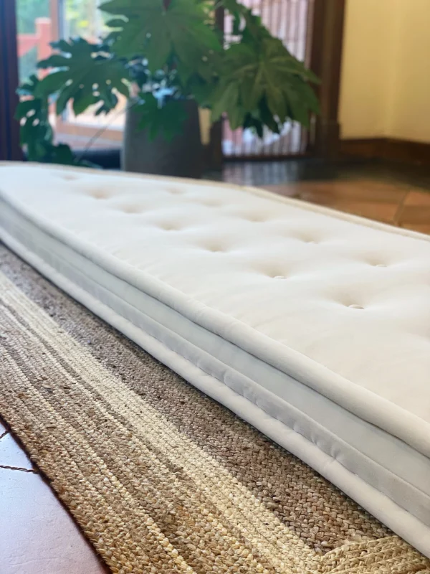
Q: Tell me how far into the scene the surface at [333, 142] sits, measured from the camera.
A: 4.74 m
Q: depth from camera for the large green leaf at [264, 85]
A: 3.23 m
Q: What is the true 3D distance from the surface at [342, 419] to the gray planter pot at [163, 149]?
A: 2.05 m
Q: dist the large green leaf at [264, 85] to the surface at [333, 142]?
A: 1.57 m
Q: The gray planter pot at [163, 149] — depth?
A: 3.64 m
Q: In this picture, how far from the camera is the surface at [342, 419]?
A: 1.80 m
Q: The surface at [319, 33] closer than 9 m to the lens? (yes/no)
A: yes
